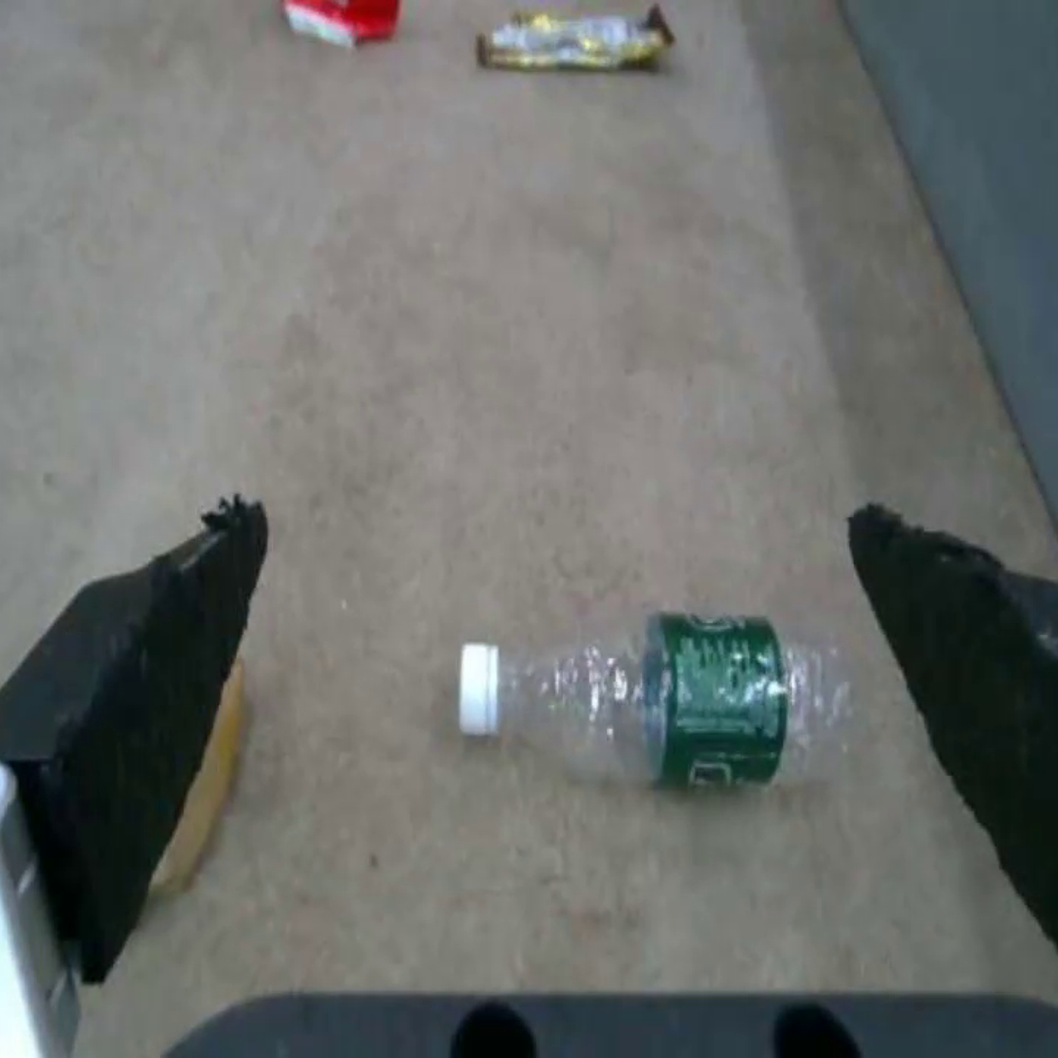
For this image, determine the depth of the bottle at (x=694, y=700). Report lengths in centimetres. Use a full sentence.
Answer:
Looking through the camera, the bottle at (x=694, y=700) is about 30.4 cm away.
How long would the bottle at (x=694, y=700) be if I held it up to a ruler? Report lengths in centimetres. Use a full sentence.
Answer:
Physically, the bottle at (x=694, y=700) is about 16.8 cm in length.
